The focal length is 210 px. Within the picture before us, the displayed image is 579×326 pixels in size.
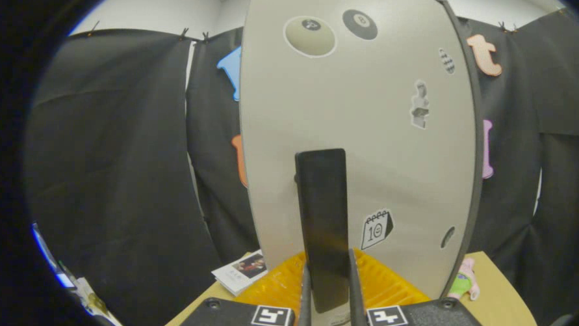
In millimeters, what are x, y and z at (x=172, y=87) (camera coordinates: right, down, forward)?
(-659, -469, 970)

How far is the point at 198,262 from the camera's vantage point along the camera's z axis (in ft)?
3.492

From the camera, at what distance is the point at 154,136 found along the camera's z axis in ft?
3.052

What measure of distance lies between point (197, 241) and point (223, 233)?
178 millimetres

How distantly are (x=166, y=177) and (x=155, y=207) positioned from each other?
7.37 inches

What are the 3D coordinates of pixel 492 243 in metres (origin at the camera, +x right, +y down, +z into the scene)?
(1.075, 0.500, 0.673)

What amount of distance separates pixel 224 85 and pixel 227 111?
0.154 metres

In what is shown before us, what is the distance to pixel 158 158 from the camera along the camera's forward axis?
953 mm

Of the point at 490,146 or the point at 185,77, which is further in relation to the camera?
the point at 185,77

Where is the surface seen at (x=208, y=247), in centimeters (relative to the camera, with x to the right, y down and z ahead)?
(-50.5, 55.6, 111.8)

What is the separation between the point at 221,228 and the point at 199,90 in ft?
2.827

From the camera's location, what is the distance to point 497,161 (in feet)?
2.118

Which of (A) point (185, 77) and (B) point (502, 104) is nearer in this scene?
(B) point (502, 104)

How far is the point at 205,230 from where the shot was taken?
43.90 inches

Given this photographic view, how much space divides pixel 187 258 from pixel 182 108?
940 mm

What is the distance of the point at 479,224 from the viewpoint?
0.707 m

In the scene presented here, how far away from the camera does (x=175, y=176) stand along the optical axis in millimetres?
1022

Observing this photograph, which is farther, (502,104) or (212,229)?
(212,229)

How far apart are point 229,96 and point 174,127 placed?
1.161ft

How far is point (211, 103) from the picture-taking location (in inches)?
39.33

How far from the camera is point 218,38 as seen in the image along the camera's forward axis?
947 mm
